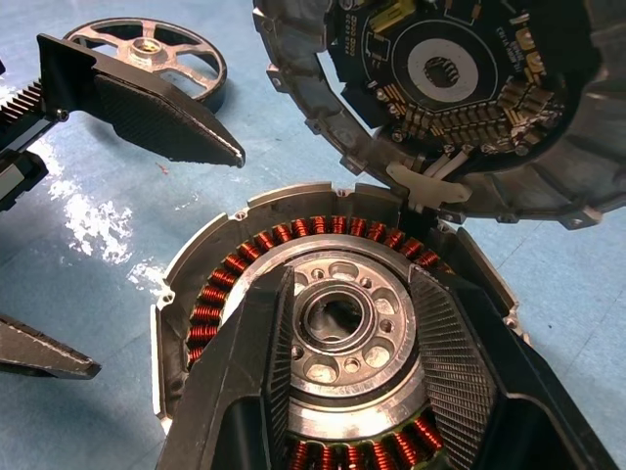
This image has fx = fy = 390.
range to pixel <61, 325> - 0.135 m
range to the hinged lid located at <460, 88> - 0.084 m
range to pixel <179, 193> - 0.176 m
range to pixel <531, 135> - 0.081 m
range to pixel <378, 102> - 0.102 m
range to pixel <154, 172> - 0.185 m
